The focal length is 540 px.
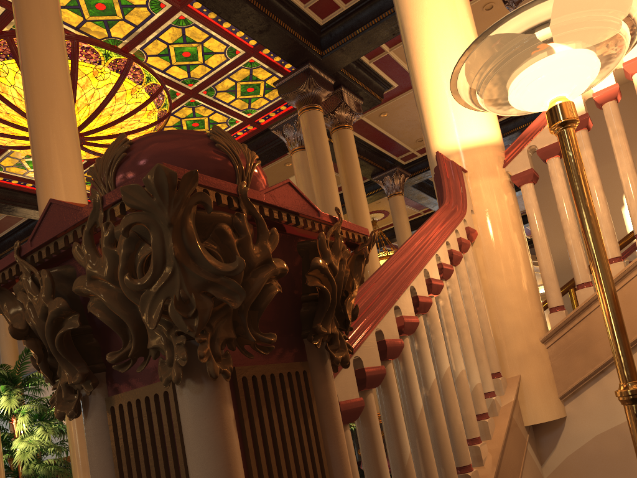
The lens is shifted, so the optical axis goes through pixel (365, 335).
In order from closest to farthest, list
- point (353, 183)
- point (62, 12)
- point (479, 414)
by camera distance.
point (479, 414) < point (62, 12) < point (353, 183)

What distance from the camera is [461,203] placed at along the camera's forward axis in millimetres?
2242

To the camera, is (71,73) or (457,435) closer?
(457,435)

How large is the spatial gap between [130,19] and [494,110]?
6581 millimetres

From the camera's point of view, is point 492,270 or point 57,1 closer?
point 492,270

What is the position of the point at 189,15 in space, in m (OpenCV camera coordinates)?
(-2.14, -3.89, 6.58)

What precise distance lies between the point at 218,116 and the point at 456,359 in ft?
27.7

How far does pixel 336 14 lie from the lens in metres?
7.16

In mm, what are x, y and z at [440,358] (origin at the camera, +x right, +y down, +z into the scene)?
(257, 76, 1753)

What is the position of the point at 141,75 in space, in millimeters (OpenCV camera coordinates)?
(-3021, -3514, 7320)

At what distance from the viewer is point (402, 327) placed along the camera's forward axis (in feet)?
4.97

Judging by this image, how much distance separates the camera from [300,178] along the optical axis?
884cm

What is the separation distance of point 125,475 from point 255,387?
0.75 feet

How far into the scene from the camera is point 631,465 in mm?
2169

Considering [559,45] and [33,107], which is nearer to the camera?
[559,45]

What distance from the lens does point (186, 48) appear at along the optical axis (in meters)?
7.21

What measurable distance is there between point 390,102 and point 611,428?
8671mm

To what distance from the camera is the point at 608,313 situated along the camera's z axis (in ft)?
4.90

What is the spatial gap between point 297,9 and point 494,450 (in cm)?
696

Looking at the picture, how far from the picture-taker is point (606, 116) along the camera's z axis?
222 centimetres

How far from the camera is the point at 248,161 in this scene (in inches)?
34.7

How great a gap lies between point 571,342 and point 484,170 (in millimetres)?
830

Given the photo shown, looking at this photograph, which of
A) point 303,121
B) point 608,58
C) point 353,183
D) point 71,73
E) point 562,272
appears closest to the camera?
point 608,58
